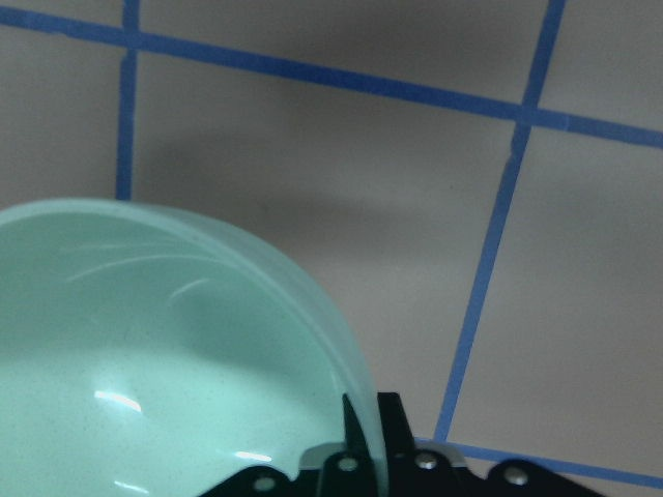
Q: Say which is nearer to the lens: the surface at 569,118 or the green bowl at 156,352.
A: the green bowl at 156,352
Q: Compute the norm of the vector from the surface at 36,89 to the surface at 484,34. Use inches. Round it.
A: 10 inches
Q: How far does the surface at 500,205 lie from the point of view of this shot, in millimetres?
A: 297 millimetres
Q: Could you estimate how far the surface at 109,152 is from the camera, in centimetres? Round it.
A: 29 centimetres
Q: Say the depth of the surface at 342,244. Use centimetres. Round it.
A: 31 centimetres
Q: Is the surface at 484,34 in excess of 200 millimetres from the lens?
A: yes
